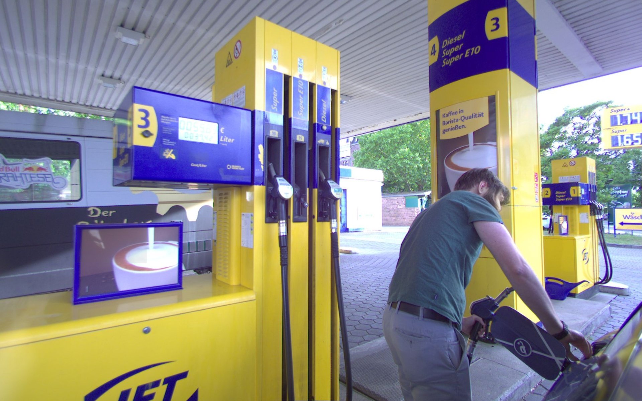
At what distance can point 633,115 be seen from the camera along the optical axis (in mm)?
16160

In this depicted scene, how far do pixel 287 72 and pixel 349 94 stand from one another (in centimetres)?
54

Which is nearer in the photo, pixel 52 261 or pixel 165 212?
pixel 52 261

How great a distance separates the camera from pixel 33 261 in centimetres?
405

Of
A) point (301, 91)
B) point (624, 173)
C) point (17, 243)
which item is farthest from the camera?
point (624, 173)

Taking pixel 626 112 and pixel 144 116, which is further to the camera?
pixel 626 112

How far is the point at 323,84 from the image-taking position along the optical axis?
1645 mm

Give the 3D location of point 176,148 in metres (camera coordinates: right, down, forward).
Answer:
(-0.52, -0.17, 1.23)

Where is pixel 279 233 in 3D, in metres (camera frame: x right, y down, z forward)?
(-2.29, 2.15, 20.24)

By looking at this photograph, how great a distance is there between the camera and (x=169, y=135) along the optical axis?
4.57ft

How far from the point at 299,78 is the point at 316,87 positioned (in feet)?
0.33

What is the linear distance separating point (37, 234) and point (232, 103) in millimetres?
4091

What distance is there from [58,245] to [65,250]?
0.32 ft

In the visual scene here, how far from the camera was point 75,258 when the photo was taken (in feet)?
14.1

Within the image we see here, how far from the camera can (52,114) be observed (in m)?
4.37

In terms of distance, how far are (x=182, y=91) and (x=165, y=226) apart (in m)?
4.16

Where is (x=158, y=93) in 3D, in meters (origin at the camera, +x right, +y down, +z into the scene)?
(-0.66, -0.42, 1.39)

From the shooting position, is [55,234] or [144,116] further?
[55,234]

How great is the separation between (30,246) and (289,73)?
4333mm

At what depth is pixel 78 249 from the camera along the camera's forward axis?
4337 mm

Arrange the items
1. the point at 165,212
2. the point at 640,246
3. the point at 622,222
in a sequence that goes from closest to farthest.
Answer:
the point at 165,212
the point at 640,246
the point at 622,222

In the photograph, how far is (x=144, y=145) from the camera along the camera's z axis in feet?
4.13

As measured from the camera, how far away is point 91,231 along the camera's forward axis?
174 inches
